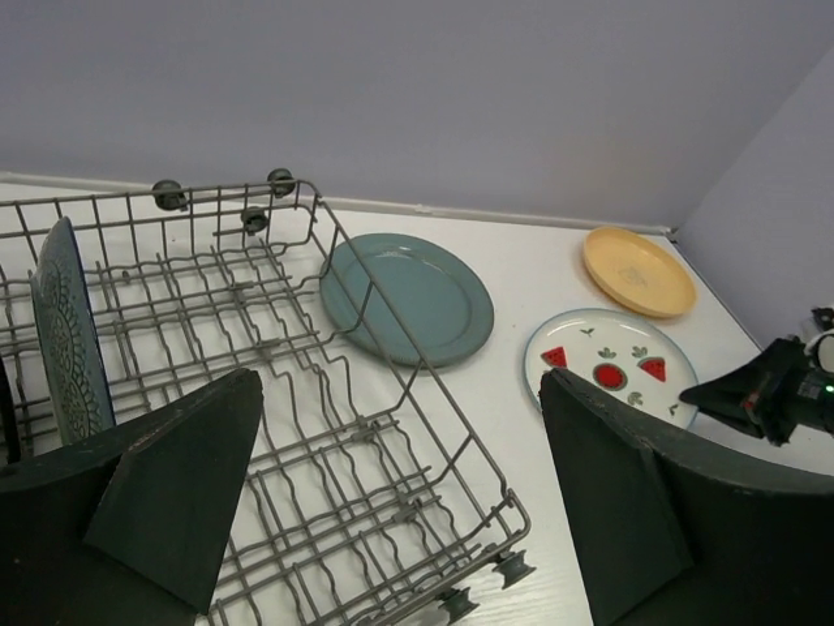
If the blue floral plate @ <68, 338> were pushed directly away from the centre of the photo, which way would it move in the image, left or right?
left
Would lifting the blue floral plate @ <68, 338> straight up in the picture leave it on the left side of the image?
yes
